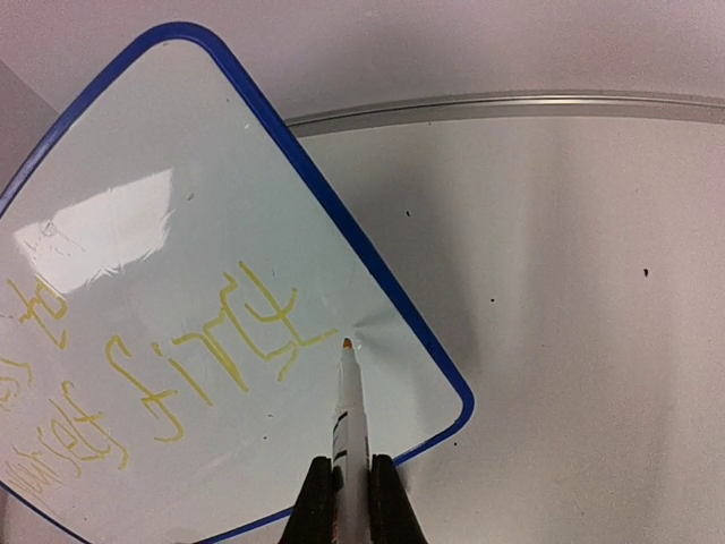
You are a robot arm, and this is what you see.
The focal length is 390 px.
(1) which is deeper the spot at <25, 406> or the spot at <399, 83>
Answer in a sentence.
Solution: My answer is the spot at <399, 83>.
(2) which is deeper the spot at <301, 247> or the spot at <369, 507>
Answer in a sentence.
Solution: My answer is the spot at <301, 247>.
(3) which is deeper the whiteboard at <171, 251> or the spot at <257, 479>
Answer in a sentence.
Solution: My answer is the spot at <257, 479>.
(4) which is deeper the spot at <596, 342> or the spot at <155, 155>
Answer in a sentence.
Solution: My answer is the spot at <596, 342>.
